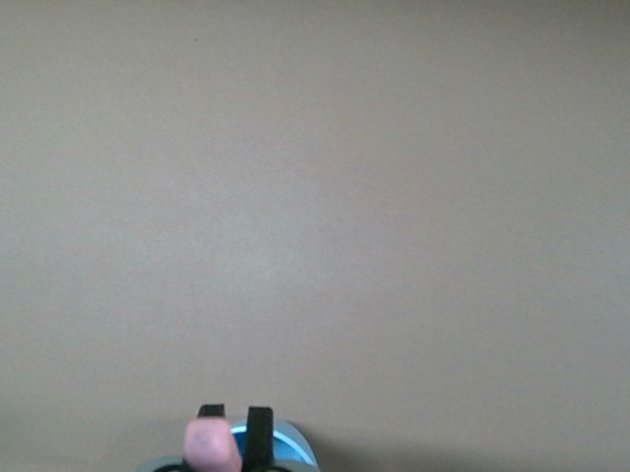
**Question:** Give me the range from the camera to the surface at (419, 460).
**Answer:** 37.9cm

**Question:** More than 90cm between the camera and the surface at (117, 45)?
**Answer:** no

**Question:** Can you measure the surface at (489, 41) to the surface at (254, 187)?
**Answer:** 21.9cm

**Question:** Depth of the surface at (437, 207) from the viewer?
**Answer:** 41.1cm

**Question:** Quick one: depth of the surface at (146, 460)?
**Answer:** 37.8cm

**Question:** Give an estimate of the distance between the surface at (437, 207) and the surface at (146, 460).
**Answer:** 28.7cm

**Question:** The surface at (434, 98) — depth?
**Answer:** 42.5cm

